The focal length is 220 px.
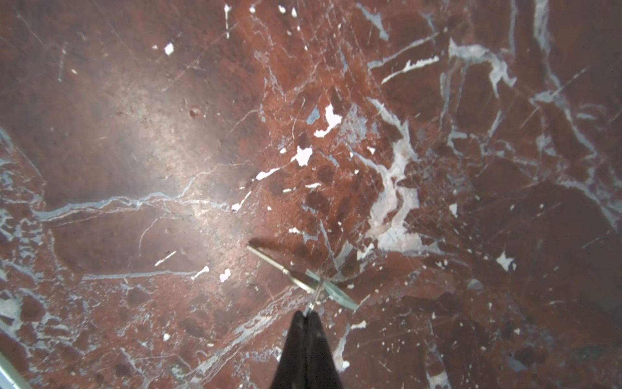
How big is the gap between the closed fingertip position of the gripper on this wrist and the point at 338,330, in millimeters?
63

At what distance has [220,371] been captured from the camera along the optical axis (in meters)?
0.145

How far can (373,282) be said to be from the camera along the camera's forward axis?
5.41 inches

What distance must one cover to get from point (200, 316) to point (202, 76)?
131 mm

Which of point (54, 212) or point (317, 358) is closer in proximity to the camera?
point (317, 358)

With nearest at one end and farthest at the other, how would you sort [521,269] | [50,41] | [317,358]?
1. [317,358]
2. [50,41]
3. [521,269]

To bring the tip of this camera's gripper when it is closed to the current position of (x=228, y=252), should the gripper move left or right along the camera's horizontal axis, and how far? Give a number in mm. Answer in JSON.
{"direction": "left", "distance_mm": 43}

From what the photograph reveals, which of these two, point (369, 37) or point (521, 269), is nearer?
point (369, 37)

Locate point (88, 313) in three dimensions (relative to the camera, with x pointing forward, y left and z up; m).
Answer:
(0.133, 0.131, -0.067)

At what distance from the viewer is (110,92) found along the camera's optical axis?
0.112 meters

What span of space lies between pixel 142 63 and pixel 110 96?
0.077 ft

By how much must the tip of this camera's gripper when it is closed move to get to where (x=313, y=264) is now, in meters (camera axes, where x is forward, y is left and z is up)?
(0.039, -0.007, 0.012)

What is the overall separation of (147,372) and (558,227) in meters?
0.276

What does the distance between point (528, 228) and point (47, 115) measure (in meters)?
0.278

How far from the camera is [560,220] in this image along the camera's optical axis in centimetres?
13.5

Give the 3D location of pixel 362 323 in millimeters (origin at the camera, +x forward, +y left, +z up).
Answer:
(143, -39, -78)

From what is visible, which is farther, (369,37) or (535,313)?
(535,313)

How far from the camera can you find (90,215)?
12.3cm

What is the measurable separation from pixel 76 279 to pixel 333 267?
0.153 metres

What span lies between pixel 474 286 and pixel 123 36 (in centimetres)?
23.9

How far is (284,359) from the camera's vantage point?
2.61 inches

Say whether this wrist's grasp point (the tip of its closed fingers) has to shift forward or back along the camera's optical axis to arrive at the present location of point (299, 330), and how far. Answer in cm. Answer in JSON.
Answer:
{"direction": "back", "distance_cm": 1.7}

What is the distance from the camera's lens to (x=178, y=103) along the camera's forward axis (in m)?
0.114

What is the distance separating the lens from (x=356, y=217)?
12.9cm

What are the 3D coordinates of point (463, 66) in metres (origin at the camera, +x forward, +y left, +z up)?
(0.116, -0.085, 0.064)

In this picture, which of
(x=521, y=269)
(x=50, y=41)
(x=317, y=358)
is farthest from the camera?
(x=521, y=269)

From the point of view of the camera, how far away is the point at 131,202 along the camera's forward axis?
12.2cm
